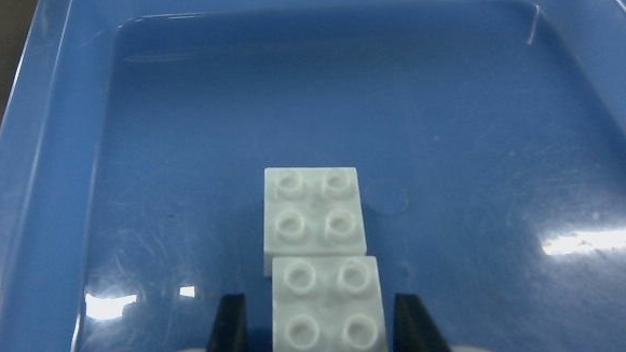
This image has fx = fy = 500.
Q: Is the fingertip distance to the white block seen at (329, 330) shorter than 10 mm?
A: no
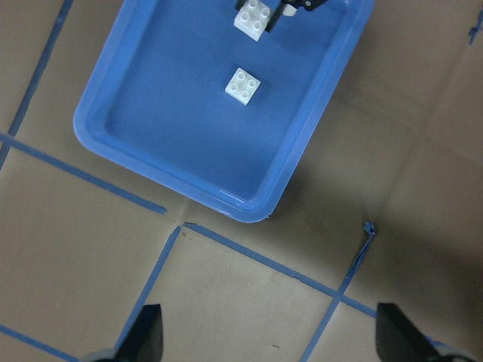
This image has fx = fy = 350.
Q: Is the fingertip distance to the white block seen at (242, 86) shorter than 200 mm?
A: no
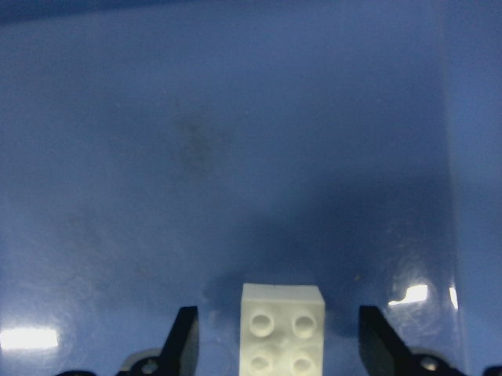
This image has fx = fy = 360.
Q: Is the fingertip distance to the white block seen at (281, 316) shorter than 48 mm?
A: yes
